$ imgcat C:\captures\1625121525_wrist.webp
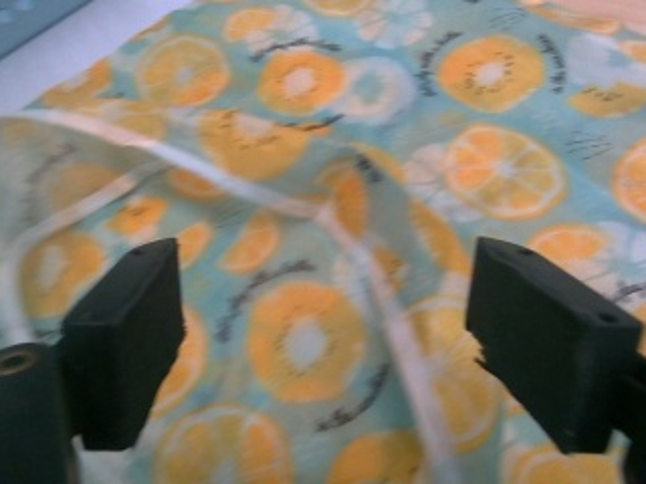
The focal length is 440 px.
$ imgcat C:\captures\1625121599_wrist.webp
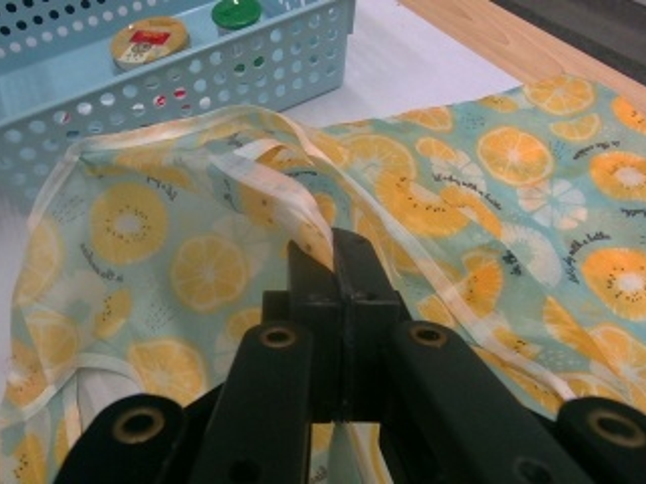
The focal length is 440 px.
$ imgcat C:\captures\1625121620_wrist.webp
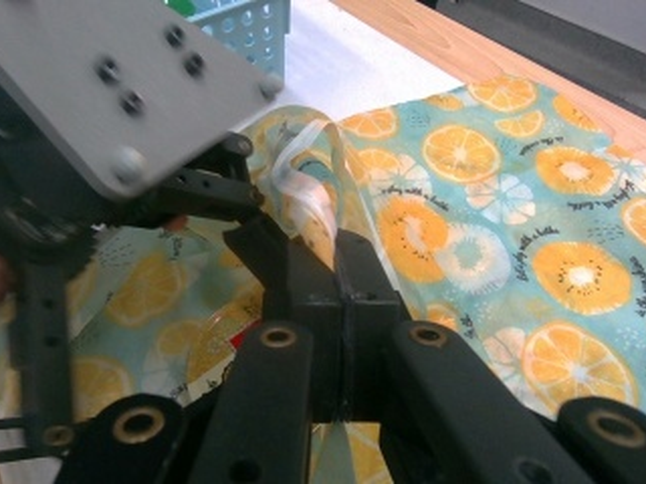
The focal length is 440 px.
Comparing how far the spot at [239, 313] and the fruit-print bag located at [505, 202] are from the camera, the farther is the fruit-print bag located at [505, 202].
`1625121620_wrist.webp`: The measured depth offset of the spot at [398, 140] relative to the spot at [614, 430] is 24.8 cm.
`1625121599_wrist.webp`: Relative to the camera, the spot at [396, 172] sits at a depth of 30.5 cm.
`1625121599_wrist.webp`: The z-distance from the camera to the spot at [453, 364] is 6.8 cm.
